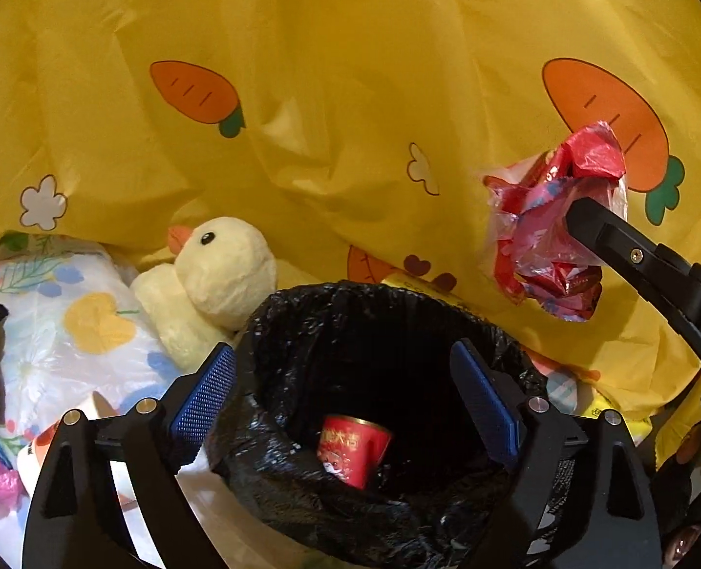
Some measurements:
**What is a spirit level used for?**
It is used to check whether a surface is perfectly horizontal or vertical.

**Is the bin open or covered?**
Open, with no lid

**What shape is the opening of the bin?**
The opening of the bin is roughly round.

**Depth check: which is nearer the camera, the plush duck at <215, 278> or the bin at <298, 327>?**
the bin

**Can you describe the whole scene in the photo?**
A bin lined with a black bag stands in front of a yellow cloth printed with carrots, with a red cup-like container inside it. A pale yellow plush duck sits behind it beside a white floral fabric, and a black gripper arm on the right holds a crumpled red and pink wrapper. Two more dark gripper fingers with blue pads reach in from the bottom.

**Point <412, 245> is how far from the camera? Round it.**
about 37 centimetres

